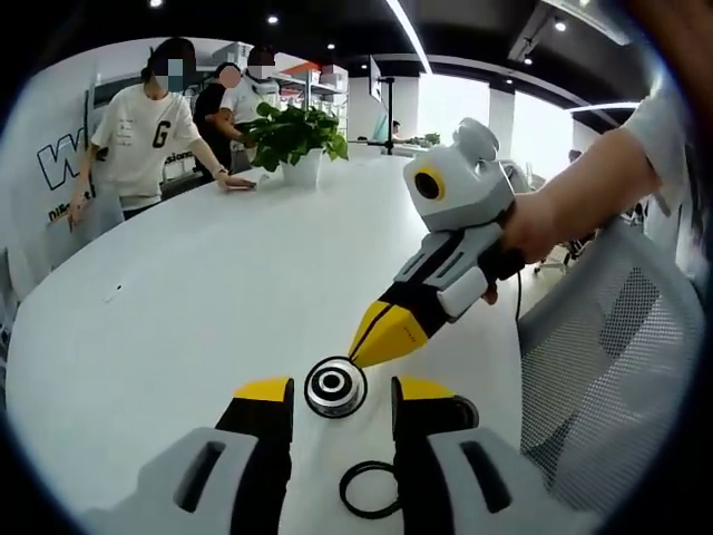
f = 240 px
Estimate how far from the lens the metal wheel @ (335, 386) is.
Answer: Its depth is about 164 mm.
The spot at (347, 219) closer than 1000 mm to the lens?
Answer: yep
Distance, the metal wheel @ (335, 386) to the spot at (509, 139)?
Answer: approx 5459 mm
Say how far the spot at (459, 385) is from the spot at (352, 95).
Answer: My estimate is 5650 mm.
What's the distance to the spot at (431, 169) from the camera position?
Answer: The depth is 150 mm.
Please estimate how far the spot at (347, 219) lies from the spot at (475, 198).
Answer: Looks like 376 mm.
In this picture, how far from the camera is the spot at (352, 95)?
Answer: Somewhere near 4171 mm.
